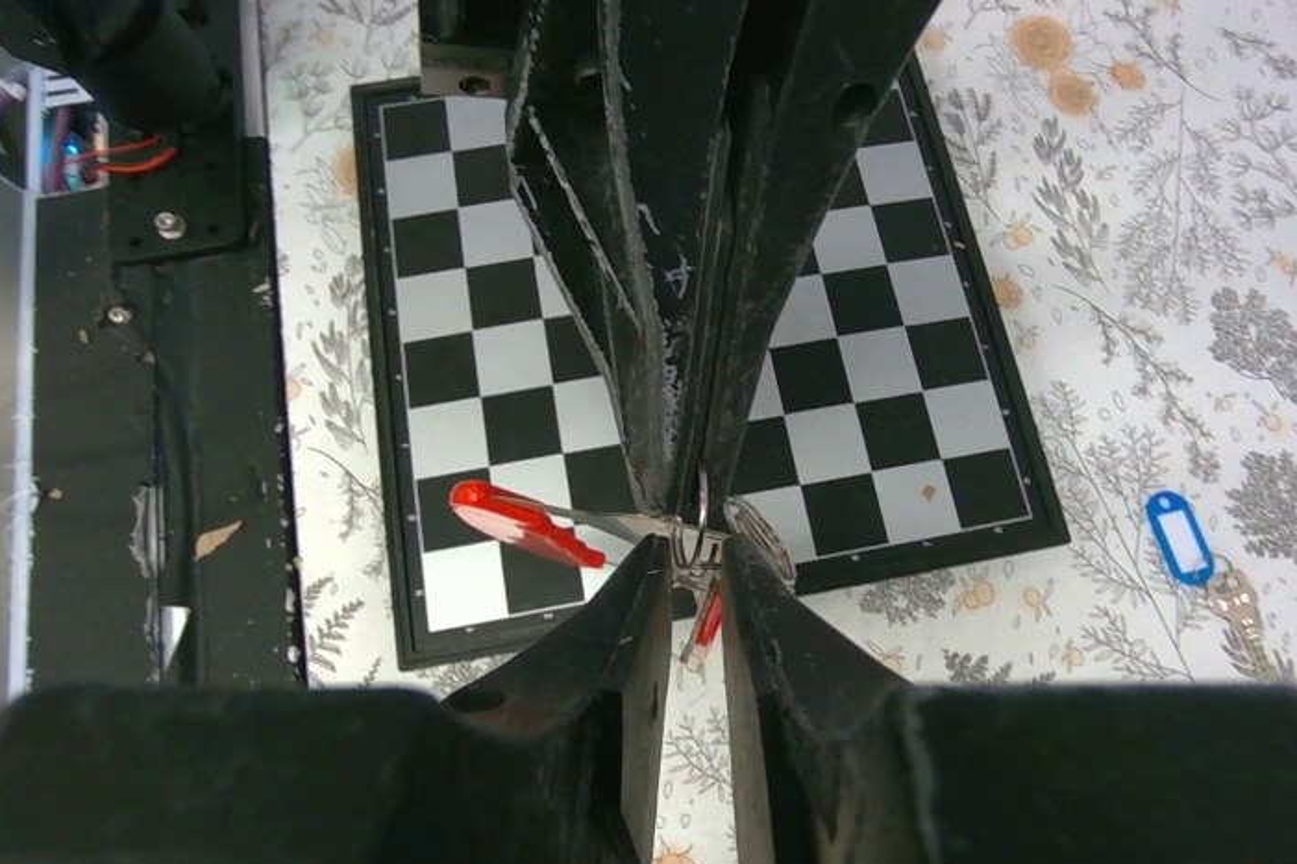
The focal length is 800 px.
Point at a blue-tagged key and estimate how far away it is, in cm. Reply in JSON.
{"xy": [1185, 550], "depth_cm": 39.8}
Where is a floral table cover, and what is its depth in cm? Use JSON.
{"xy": [1212, 148], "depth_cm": 46.7}
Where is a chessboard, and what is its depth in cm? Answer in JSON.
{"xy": [890, 470], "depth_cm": 38.6}
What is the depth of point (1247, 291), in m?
0.44
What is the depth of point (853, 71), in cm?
11.4
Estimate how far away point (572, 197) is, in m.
0.15
